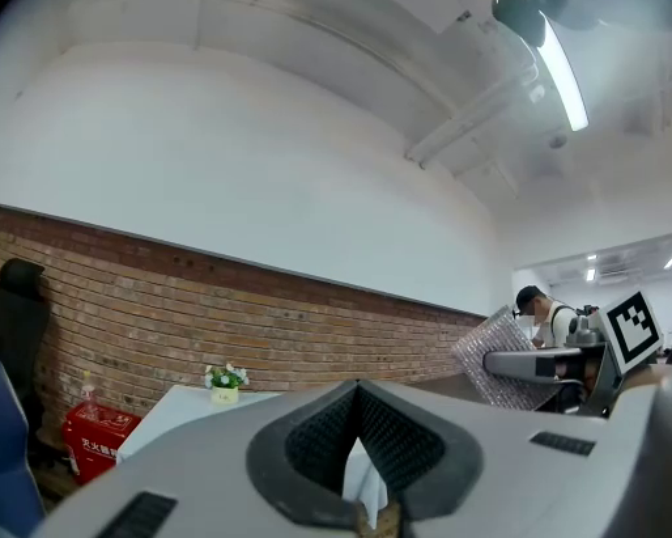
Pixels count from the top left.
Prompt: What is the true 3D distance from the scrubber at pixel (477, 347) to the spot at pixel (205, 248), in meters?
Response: 1.031

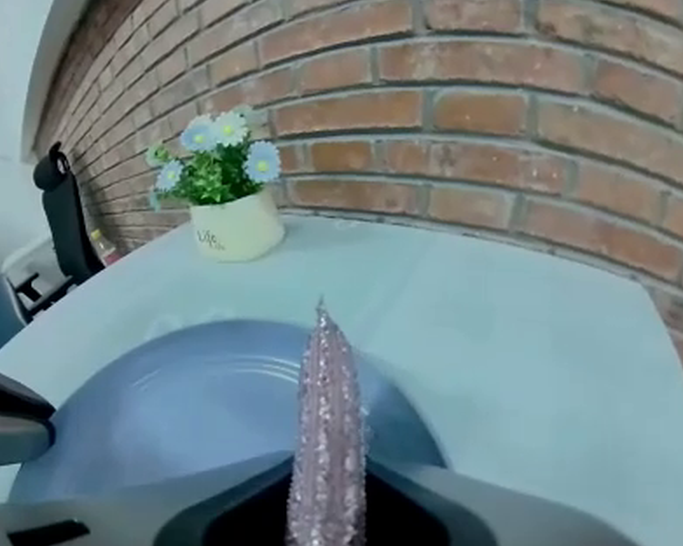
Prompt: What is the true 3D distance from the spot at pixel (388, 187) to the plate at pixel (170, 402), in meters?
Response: 0.360

